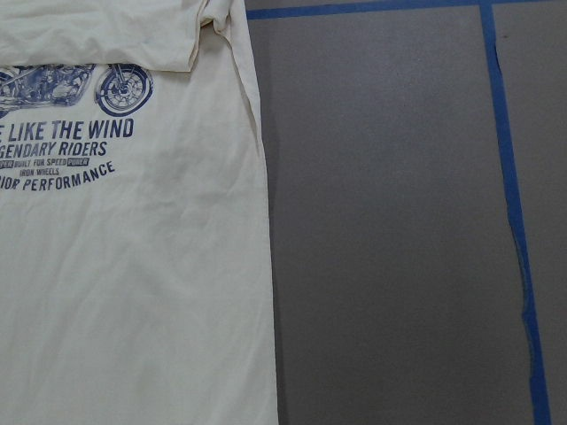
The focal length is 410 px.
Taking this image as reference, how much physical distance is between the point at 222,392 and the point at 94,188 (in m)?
0.185

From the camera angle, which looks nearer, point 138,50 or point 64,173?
point 64,173

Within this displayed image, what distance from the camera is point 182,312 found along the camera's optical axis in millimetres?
294

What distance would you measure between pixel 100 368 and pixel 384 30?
34.3cm

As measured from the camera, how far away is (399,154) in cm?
31.2

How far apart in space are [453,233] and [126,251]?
241 mm

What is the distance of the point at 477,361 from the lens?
10.52 inches

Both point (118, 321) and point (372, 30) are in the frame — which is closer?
point (118, 321)

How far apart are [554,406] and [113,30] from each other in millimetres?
438

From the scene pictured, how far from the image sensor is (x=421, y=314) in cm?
27.9

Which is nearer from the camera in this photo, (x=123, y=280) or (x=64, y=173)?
(x=123, y=280)

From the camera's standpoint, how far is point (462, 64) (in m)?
0.327

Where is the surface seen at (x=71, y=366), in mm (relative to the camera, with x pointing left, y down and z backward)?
(152, 110, -291)

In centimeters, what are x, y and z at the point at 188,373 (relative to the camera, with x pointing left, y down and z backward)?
(6.6, 11.2, -28.2)

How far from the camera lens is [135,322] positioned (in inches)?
11.63

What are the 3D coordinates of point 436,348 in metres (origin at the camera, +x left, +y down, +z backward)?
(-0.101, 0.091, -0.272)

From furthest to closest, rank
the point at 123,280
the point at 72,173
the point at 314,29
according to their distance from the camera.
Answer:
the point at 314,29, the point at 72,173, the point at 123,280

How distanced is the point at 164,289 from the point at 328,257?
122 millimetres

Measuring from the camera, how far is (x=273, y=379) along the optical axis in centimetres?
27.6

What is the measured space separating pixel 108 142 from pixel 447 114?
0.271 meters

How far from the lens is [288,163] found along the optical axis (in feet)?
1.048

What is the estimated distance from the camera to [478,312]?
0.903ft

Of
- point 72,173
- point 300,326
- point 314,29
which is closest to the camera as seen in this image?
point 300,326
